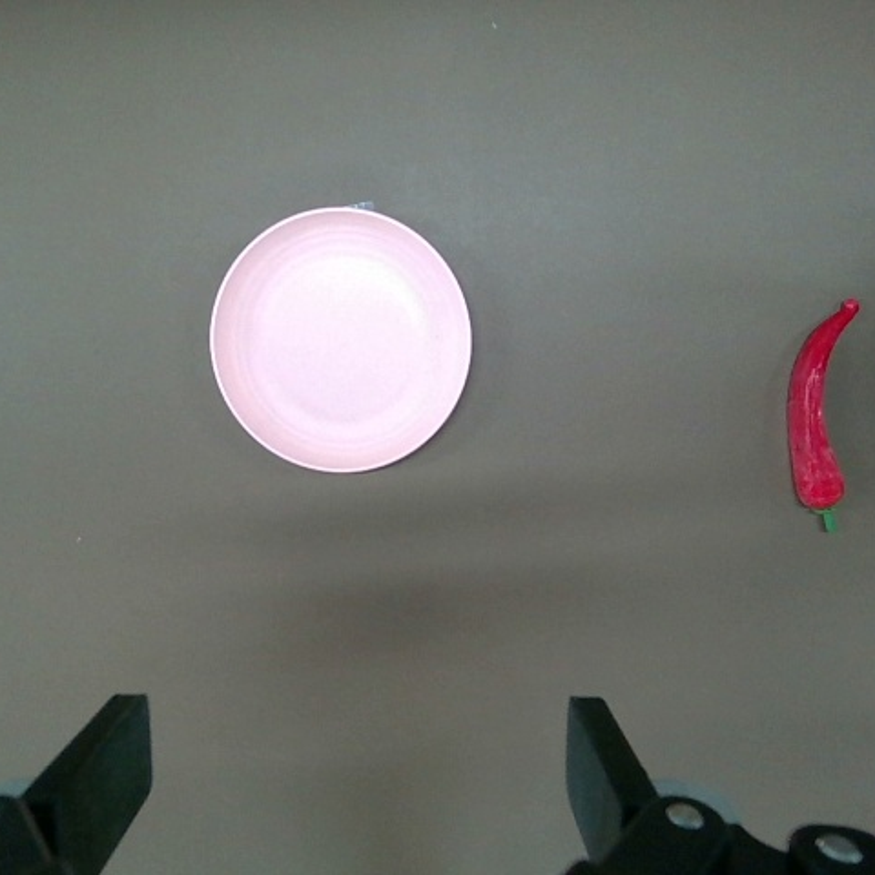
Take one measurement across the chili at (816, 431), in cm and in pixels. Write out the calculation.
Physical size ≈ 14.9 cm
Opposite edges: (810, 511), (826, 317)
Apparent size = √((826 - 810)² + (511 - 317)²) = 195 px
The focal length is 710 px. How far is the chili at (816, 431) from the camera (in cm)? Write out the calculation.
Distance from the camera = focal length × physical size / apparent size = 710 × 14.9 / 195 = 54.3 cm
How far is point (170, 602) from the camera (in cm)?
59.4
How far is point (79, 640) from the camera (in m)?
0.603
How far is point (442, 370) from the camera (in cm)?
54.5
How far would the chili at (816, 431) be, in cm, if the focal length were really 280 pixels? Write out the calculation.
Distance from the camera = focal length × physical size / apparent size = 280 × 14.9 / 195 = 21.4 cm
